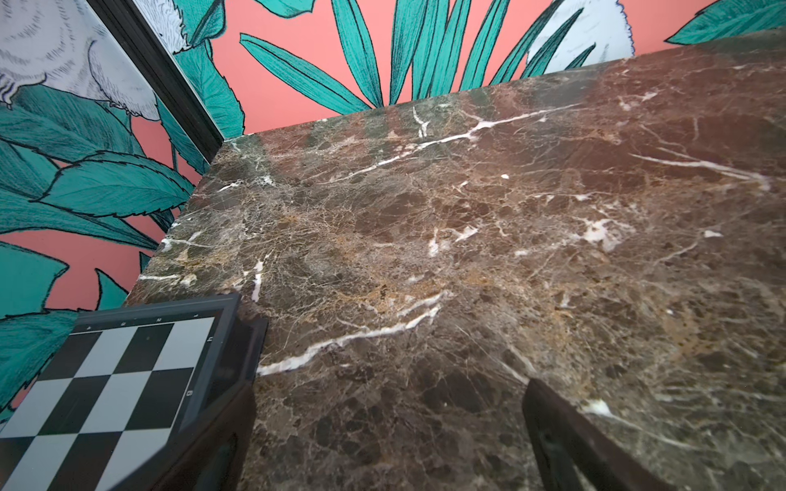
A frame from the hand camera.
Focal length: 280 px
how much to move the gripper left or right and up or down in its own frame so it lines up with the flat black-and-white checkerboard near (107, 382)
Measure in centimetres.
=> 15.9 cm to the left / 5.1 cm down.
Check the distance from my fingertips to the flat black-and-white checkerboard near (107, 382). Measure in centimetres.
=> Around 17.2 cm.
